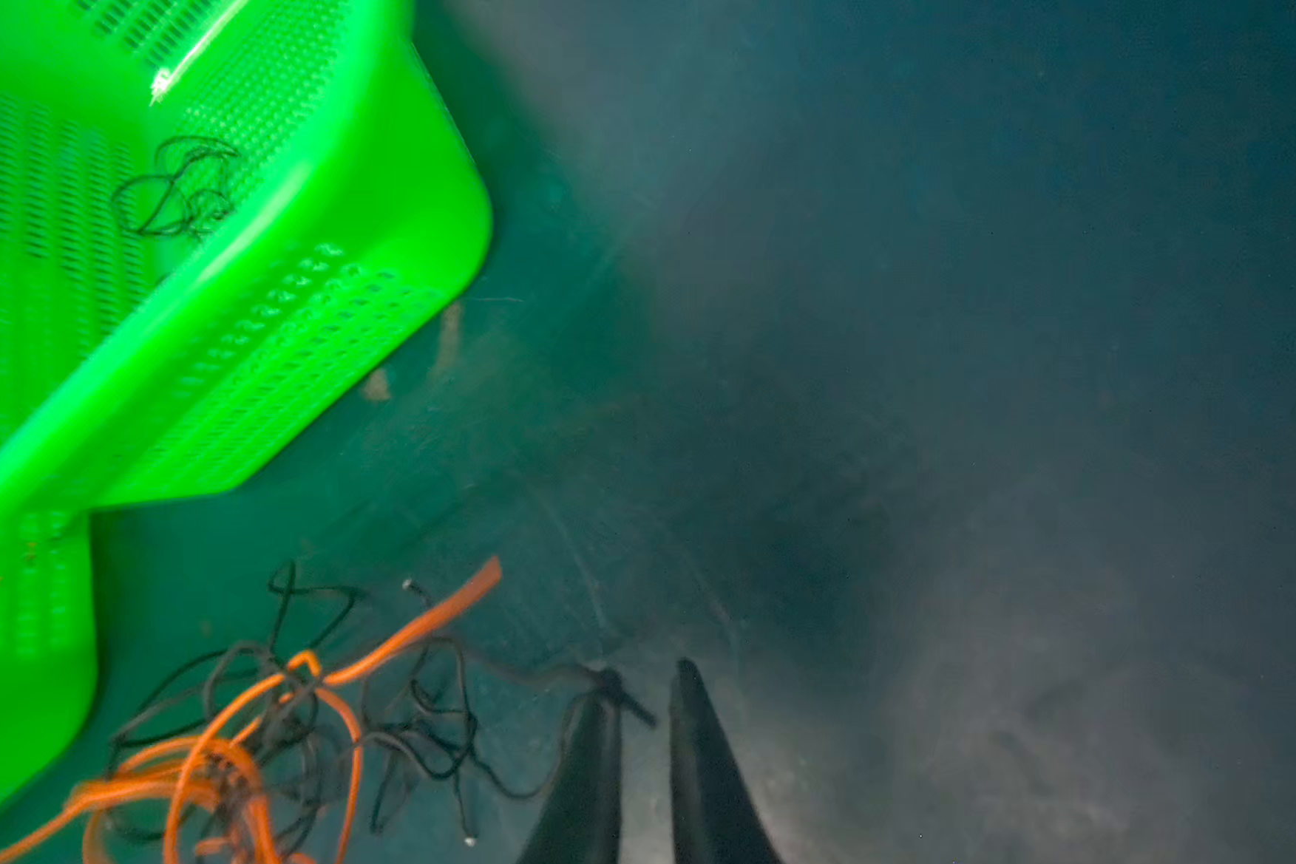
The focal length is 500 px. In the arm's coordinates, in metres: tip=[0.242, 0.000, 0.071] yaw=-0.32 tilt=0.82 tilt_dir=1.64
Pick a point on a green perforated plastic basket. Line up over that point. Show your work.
Green perforated plastic basket: at (127, 361)
Going straight down, the gripper lands at: (715, 652)
Error right in the image ≈ -0.143 m
Error up in the image ≈ 0.073 m
Image right, in the arm's axes = (cos(yaw), sin(yaw)) = (cos(-0.32), sin(-0.32)) = (0.949, -0.315)
Image up, in the arm's axes = (-sin(yaw), cos(yaw)) = (0.315, 0.949)
Move = error right * image right + error up * image up = -0.143 * (0.949, -0.315) + 0.073 * (0.315, 0.949) = (-0.113, 0.114) m
Target = tip + move = (0.242, 0.000) + (-0.113, 0.114) = (0.129, 0.114) m
Length of the move = sqrt((-0.113)^2 + 0.114^2) = 0.161 m
Lined up before moving (within 0.02 m)? 0.161 >= 0.02, so no
